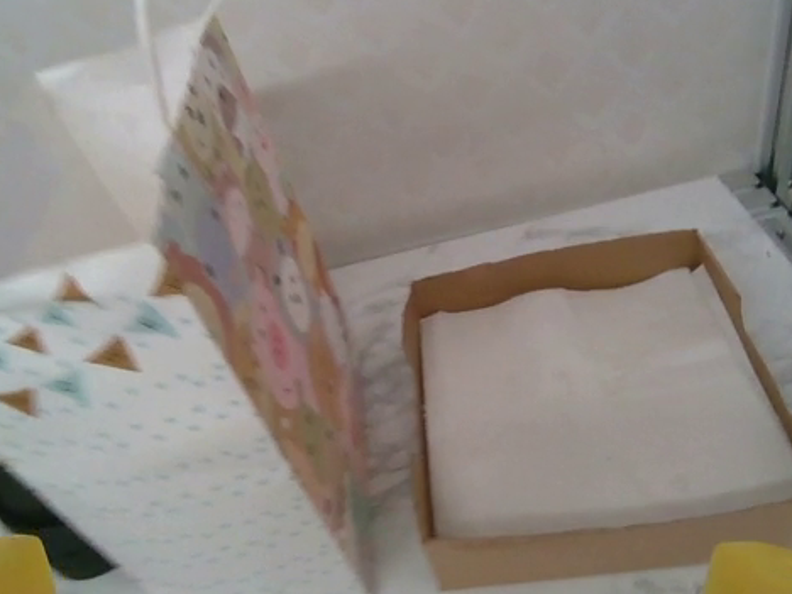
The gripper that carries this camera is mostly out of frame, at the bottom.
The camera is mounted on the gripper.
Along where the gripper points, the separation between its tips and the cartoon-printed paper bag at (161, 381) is 139mm.
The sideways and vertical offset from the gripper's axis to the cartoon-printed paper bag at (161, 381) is 79mm to the left and 51mm down.
